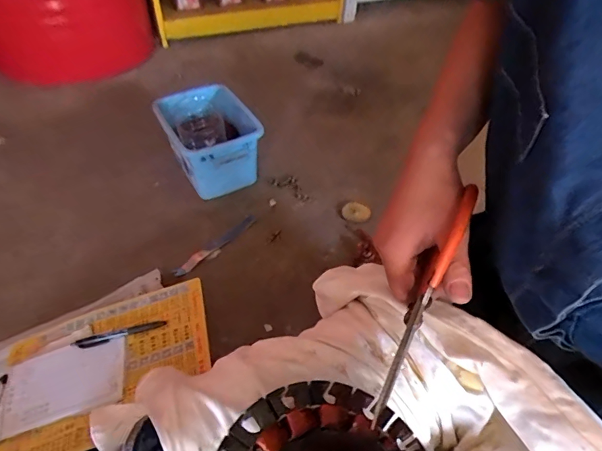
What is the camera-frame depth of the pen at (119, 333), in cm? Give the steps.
Edge pixels: (75, 346), (165, 320)
Actual size across the view ≈ 13.9 cm
Size in the image = √((165 - 75)² + (346 - 320)²) = 94 px
Focal length ≈ 410 px
Distance = focal length × actual size / size in the image = 410 × 13.9 / 94 = 60.6 cm
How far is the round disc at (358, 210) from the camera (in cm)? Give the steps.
Edge pixels: (340, 212), (371, 212)
Actual size across the view ≈ 7.1 cm
Size in the image = 371 - 340 = 31 px
Distance = focal length × actual size / size in the image = 410 × 7.1 / 31 = 93.9 cm
